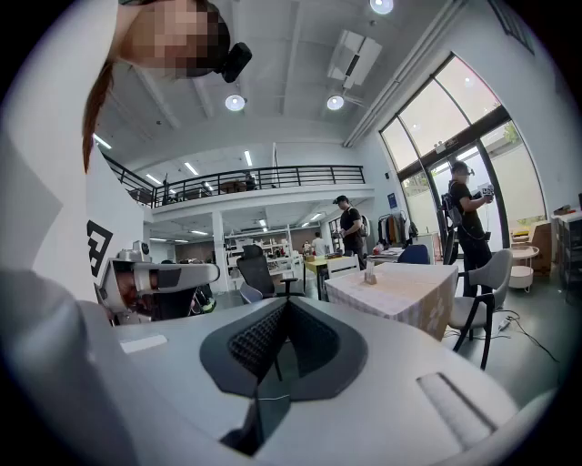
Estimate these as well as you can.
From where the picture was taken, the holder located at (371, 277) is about 79.4 cm away.
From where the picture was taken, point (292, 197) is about 409.8 cm away.
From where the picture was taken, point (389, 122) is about 325.9 cm away.
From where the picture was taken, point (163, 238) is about 617.2 cm away.
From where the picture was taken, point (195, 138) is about 419.4 cm away.
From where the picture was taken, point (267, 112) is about 439.1 cm away.
